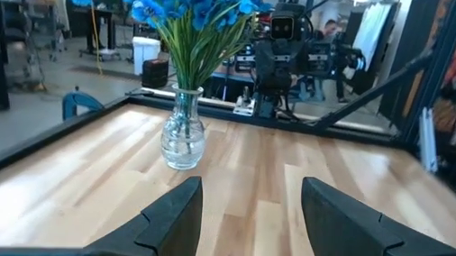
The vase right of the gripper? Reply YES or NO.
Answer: NO.
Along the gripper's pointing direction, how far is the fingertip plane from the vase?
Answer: The vase is 33.5cm ahead.
